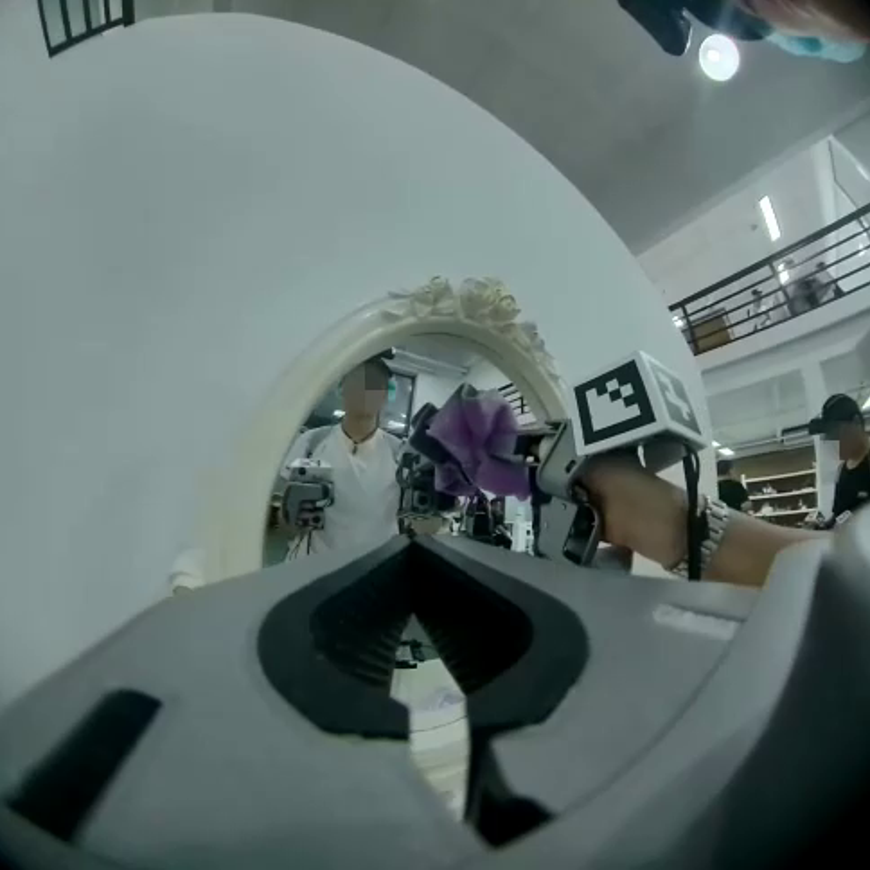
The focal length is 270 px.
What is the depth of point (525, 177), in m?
0.655
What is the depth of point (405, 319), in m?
0.328
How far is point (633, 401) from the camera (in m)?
0.147
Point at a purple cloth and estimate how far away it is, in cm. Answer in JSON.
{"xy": [477, 426], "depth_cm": 29.5}
